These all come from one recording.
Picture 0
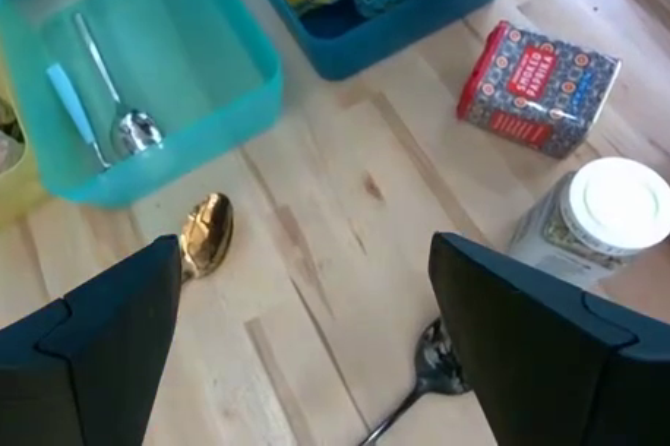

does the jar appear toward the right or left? right
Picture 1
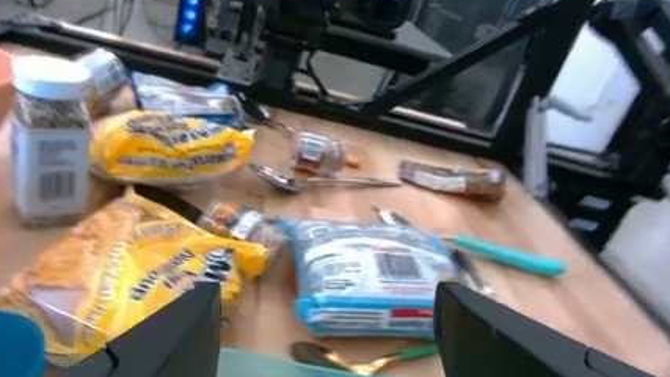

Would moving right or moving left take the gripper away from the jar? right
